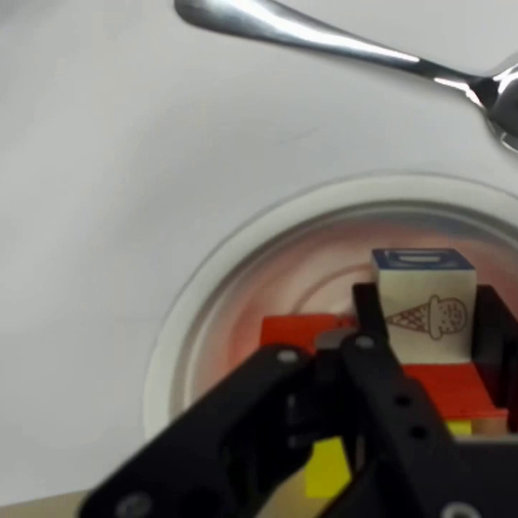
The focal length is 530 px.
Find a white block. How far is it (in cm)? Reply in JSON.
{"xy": [425, 275], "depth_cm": 16.0}
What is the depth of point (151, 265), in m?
0.208
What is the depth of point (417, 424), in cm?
9.1
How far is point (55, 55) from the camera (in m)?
0.187
